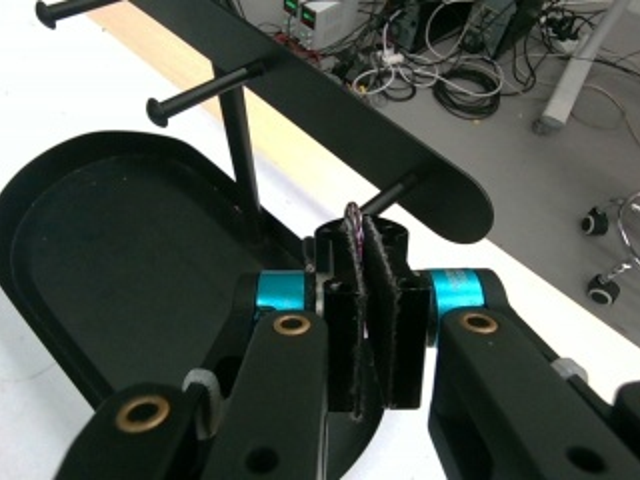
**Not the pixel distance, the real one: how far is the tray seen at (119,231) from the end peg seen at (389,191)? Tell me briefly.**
Roughly 25.5 cm.

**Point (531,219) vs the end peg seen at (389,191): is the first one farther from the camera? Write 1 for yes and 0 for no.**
1

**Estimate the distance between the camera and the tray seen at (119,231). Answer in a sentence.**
It's 31.3 cm away.

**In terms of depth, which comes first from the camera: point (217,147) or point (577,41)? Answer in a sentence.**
It's point (217,147).

